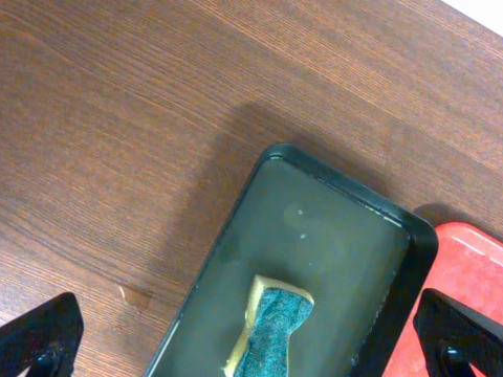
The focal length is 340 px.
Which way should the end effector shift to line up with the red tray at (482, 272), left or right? Right
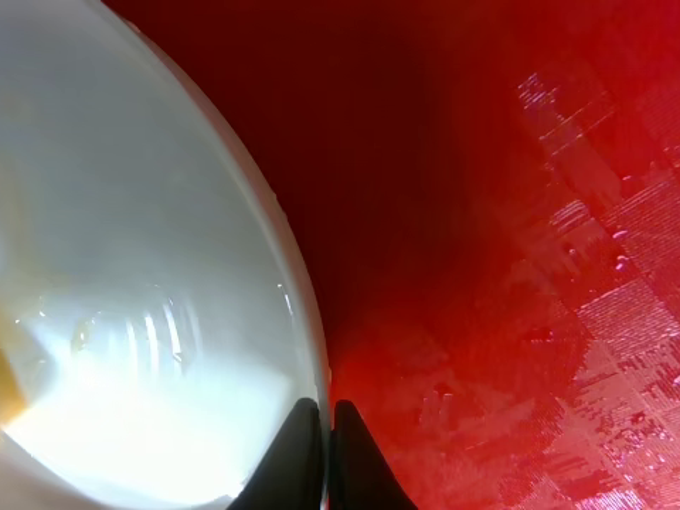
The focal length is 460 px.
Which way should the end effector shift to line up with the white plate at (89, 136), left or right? Left
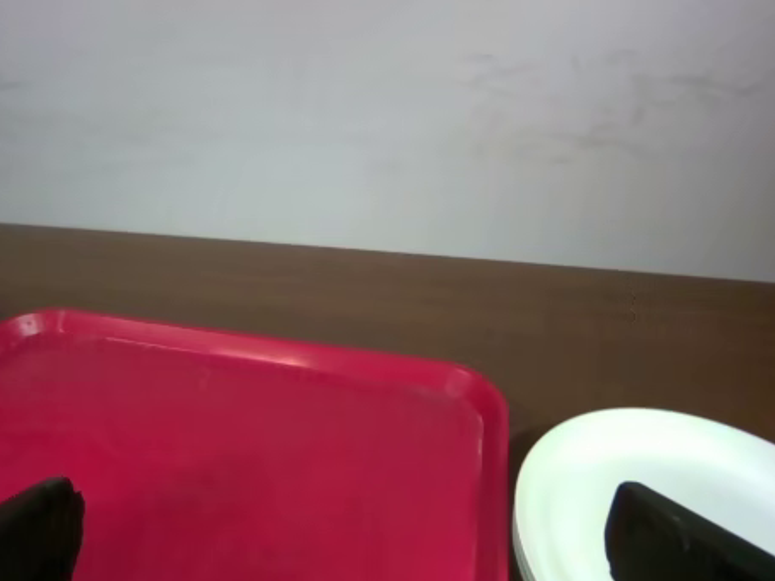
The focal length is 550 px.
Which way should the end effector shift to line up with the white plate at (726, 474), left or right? Right
